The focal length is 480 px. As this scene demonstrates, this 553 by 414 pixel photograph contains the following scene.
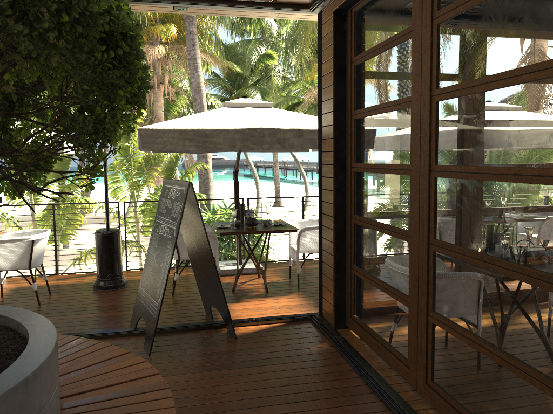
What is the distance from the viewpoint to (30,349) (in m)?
1.86

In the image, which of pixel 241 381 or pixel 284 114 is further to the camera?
pixel 284 114

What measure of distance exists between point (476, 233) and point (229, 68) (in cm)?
3227

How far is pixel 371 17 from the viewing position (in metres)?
3.73

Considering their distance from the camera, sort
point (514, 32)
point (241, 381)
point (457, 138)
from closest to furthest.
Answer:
1. point (514, 32)
2. point (457, 138)
3. point (241, 381)

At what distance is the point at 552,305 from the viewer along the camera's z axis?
2024 millimetres

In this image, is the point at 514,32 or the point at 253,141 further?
the point at 253,141

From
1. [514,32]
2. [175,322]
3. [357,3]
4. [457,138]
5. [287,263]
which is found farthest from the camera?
[287,263]

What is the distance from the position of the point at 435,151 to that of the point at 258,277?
388 cm

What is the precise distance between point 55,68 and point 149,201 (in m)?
5.11

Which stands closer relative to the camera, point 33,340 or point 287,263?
point 33,340

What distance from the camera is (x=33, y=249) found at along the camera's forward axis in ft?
17.0

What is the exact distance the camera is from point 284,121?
5034 millimetres

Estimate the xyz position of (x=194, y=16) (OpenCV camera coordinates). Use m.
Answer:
(-2.17, -4.81, 12.68)

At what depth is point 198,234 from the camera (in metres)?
4.19

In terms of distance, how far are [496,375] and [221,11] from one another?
12.4ft

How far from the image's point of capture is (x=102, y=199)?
48.0 m

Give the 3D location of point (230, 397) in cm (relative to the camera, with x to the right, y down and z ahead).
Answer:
(-30, 132, 317)

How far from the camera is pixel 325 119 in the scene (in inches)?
174

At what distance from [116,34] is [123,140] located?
463 inches

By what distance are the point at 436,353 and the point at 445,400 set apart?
0.27 m

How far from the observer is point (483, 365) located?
249 centimetres

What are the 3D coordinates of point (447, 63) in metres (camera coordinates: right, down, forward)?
(0.98, -0.77, 2.73)
